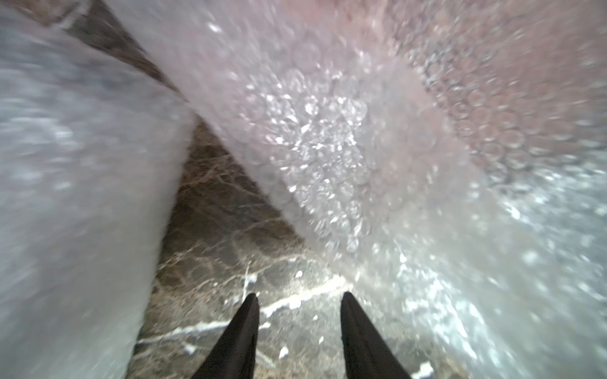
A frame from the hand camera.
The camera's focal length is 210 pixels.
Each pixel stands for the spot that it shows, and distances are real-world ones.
Q: What's the as-the-crow-flies distance from the point at (333, 312) to the point at (153, 52)? Roughly is fine.
A: 21 cm
Q: the point at (238, 354) vs the point at (153, 52), which is further away
A: The point at (153, 52)
Q: Give me the depth of the point at (282, 253). Roughly is fine.
A: 15 cm
